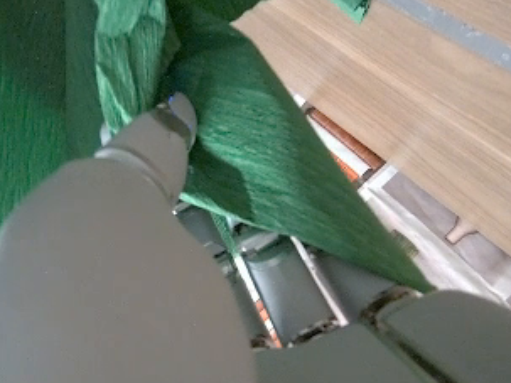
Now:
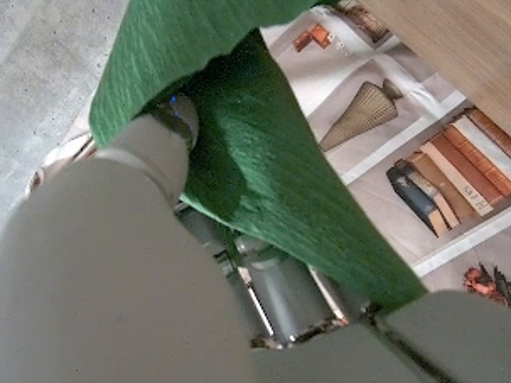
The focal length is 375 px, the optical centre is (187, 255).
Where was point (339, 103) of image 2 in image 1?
hidden
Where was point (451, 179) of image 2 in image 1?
hidden
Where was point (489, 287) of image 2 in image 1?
hidden
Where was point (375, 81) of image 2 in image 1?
hidden
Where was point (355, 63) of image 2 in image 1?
hidden
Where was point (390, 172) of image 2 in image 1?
hidden
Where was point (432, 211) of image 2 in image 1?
hidden
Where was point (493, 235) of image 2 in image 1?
hidden
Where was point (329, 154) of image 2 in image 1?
hidden
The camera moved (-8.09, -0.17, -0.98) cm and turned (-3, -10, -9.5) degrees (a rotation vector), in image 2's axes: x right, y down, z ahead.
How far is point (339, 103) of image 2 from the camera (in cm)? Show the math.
In image 1: hidden, so can't triangulate
Depth: about 65.1 cm
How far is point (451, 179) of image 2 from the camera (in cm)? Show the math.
In image 1: hidden, so can't triangulate
Depth: about 53.3 cm
